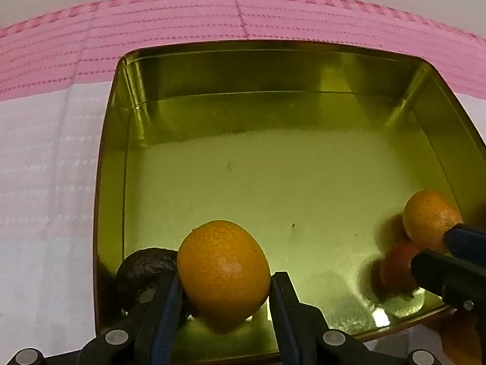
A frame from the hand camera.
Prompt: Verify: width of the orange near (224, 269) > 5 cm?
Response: No

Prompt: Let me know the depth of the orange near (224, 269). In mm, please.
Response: I'd estimate 106 mm.

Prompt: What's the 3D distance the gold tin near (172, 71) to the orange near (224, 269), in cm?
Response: About 14.0 cm, straight-line.

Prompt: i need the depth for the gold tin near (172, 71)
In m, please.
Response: 0.187 m or so.

